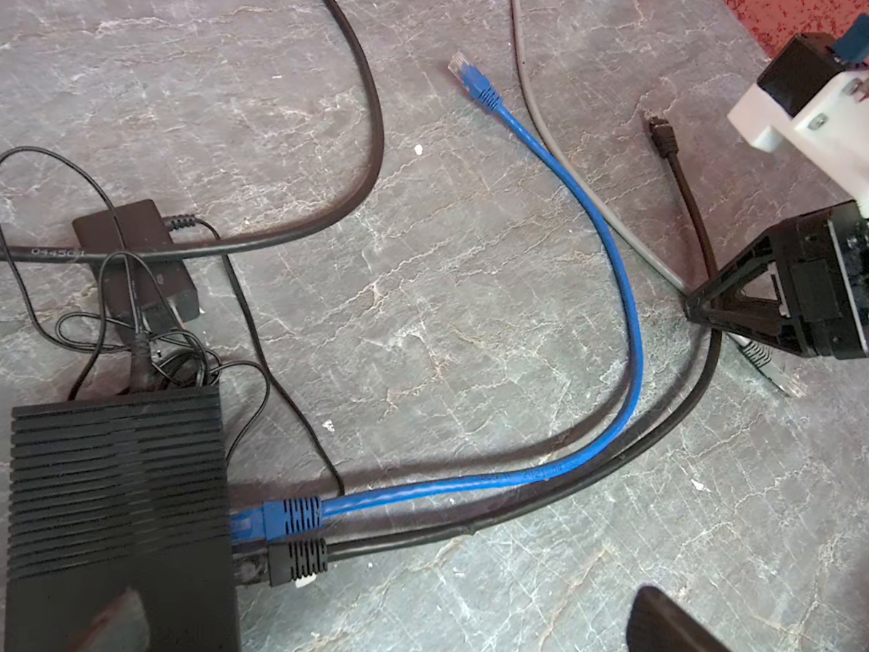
how far do the fingers have to go forward to get to the ribbed black box-shaped switch located at (124, 509)
A. 0.096m
B. 0.064m
C. 0.042m
B

By how much, and which way, is the ribbed black box-shaped switch located at (124, 509) off to the side of the gripper?
A. right: 0.087m
B. left: 0.087m
B

